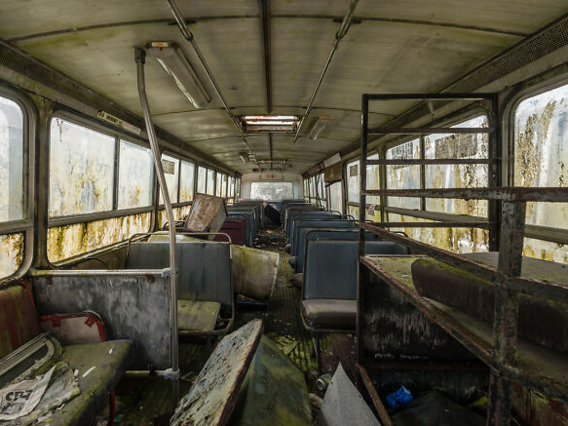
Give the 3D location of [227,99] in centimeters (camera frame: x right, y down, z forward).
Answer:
(-70, -139, 366)

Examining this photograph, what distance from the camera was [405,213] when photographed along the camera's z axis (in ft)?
14.8

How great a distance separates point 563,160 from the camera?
86.0 inches

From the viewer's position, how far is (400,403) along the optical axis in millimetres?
2234

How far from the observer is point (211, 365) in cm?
193

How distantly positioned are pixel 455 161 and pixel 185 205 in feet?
20.3

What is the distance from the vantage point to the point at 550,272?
1.24m

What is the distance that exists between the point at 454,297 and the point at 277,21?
1977 millimetres

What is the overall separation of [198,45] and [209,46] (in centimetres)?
9

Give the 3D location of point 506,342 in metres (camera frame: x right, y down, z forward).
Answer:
(0.63, 0.37, 0.87)

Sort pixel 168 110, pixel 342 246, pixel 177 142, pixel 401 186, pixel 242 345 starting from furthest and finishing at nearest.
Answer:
pixel 177 142 → pixel 401 186 → pixel 168 110 → pixel 342 246 → pixel 242 345

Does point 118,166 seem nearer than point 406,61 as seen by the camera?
No

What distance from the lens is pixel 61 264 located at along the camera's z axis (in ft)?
9.26

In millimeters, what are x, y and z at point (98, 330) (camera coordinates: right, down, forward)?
(-1560, 992, 2412)

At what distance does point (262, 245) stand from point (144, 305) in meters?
6.03

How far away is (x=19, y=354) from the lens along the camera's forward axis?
208 centimetres

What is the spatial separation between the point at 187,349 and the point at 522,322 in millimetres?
2898

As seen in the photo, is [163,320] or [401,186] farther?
[401,186]

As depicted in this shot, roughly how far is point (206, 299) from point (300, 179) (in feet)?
41.2

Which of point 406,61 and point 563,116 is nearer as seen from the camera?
point 563,116

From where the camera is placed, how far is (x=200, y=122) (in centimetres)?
470

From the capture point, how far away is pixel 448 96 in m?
1.95

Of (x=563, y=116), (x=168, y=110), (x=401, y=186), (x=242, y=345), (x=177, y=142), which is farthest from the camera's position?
(x=177, y=142)
